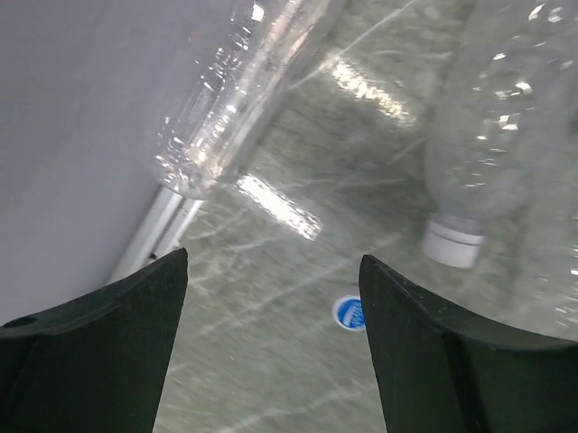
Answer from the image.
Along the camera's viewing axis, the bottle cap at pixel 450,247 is 20.4 cm out.
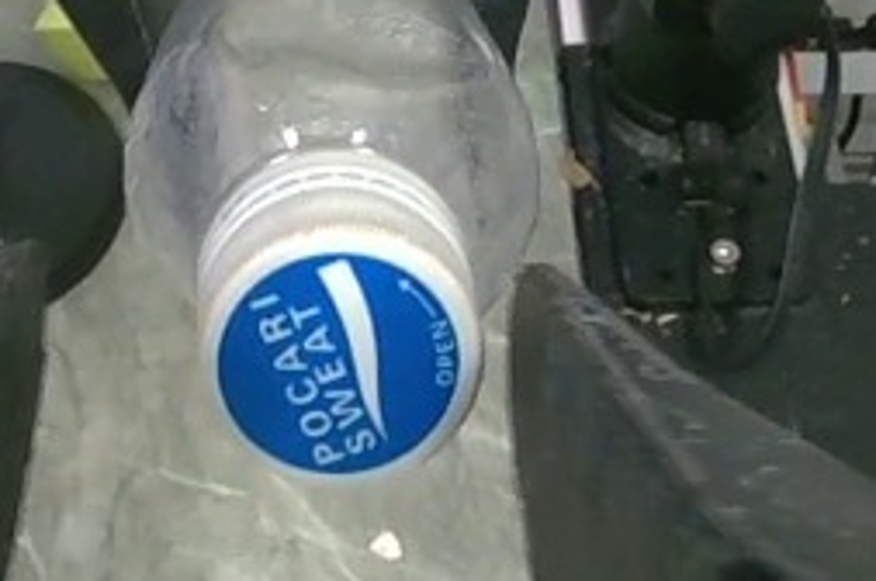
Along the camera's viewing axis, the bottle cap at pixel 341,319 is 13.6 cm out.
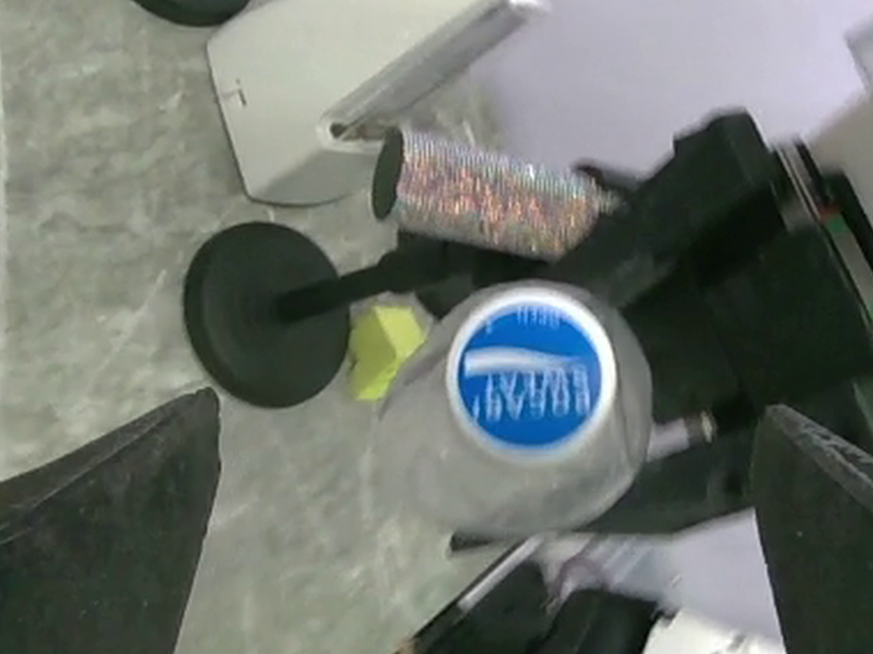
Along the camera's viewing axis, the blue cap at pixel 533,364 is 15.1 cm out.
